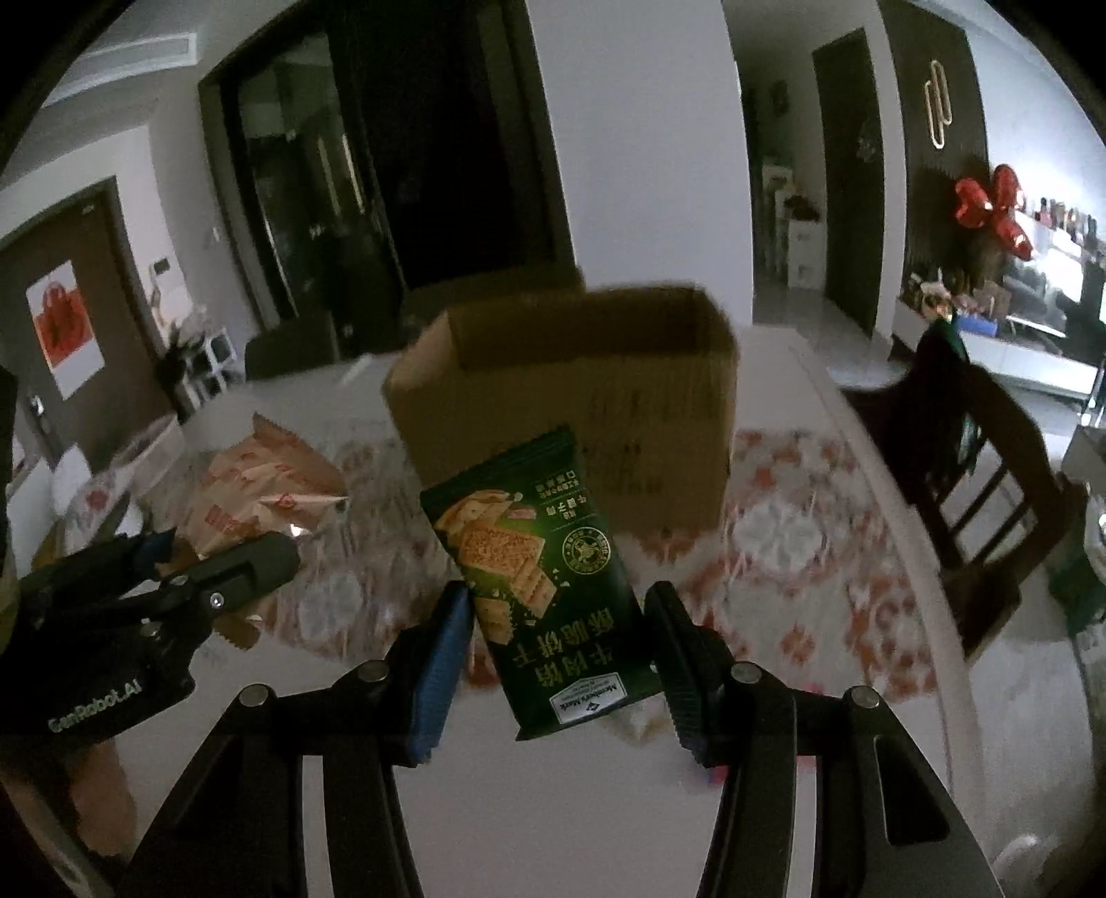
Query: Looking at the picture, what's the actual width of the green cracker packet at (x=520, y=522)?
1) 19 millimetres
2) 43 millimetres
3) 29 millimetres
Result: 2
